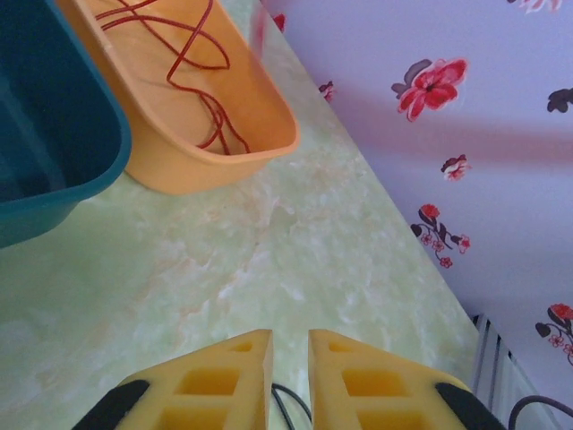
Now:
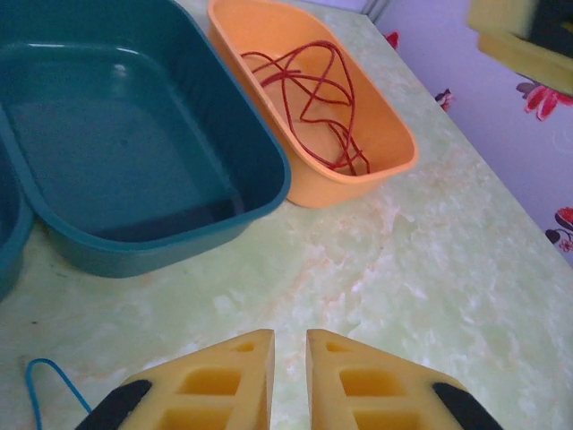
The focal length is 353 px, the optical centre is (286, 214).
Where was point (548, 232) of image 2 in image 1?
[412, 226]
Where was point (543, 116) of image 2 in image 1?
[412, 117]
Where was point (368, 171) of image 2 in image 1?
[244, 153]
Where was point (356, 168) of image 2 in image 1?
[231, 150]
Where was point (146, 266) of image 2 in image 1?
out of view
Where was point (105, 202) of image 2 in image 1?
out of view
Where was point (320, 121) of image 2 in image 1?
[189, 90]
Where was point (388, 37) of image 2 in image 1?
[275, 18]
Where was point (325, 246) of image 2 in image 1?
[186, 243]
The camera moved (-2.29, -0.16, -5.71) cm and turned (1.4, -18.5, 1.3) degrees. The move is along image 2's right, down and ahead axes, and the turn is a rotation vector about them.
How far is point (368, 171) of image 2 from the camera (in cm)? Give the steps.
Match in image 1: (244, 153)
Lens distortion: small
Corrected for the turn = (244, 153) rotated by (-1.4, 18.5, -1.3) degrees = (358, 161)
Parallax in x = 358 − 368 = -10 px
Pixels from centre = 358 − 286 = 72 px
Depth = (focal length × move right − pixels from centre × move ahead) ÷ parallax = (353 × (-2.29) − 72 × (-5.71)) ÷ (-10) = (-808.37 − (-411.12)) ÷ (-10) = -397.25 ÷ (-10) = 39.7 cm
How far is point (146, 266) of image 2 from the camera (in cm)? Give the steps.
Match in image 1: out of view, so can't triangulate
Depth ≈ 21.0 cm
